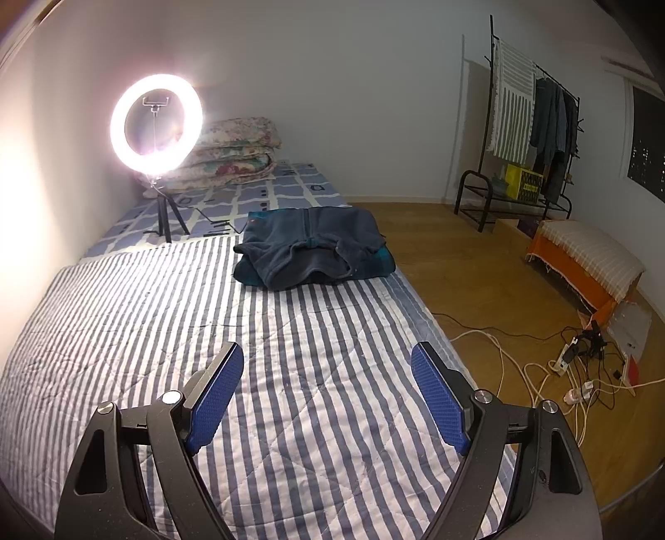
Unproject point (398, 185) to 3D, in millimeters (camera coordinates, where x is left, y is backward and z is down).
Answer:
(-608, -1959, -757)

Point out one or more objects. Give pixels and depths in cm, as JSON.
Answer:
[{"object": "striped quilt", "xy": [125, 299], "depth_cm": 44.0}]

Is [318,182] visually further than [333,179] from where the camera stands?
No

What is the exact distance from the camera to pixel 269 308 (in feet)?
1.428

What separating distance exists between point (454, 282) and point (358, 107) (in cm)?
135.5

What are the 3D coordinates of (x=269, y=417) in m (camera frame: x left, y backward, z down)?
(0.064, -0.269, 0.162)

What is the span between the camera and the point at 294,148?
1.638 m

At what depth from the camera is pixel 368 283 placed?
0.481 m

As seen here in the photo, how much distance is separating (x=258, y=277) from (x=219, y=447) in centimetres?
29.4

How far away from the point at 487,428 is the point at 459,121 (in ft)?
7.840

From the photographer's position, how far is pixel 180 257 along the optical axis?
1.895ft

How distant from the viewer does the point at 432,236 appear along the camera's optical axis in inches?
58.63

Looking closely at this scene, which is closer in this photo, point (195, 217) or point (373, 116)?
point (195, 217)

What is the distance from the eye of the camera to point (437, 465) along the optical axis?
0.203 meters

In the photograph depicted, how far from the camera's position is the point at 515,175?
5.102ft

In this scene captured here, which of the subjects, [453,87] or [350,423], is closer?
[350,423]

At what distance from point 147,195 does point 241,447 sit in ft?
4.140

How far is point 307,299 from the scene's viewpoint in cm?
44.7
